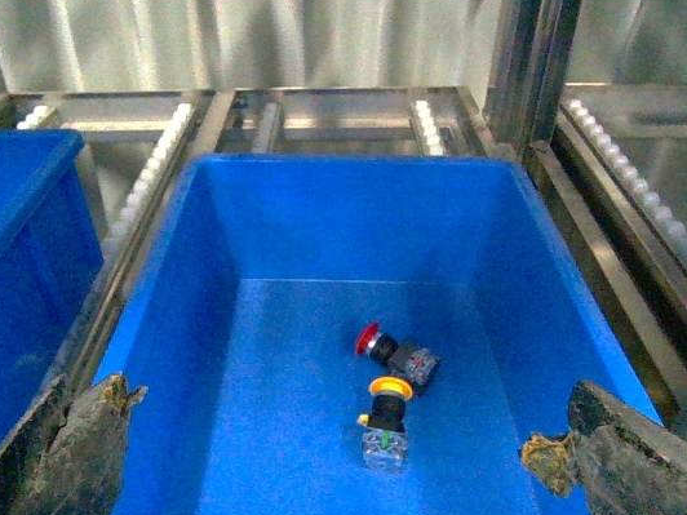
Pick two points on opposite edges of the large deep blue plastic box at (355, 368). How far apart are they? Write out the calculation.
Physical size ≈ 33.8 cm
Edges: (101, 368), (630, 368)
Size in the image = 630 - 101 = 529 px
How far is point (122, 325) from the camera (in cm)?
35.4
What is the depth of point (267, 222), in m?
0.584
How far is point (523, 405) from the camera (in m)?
0.455
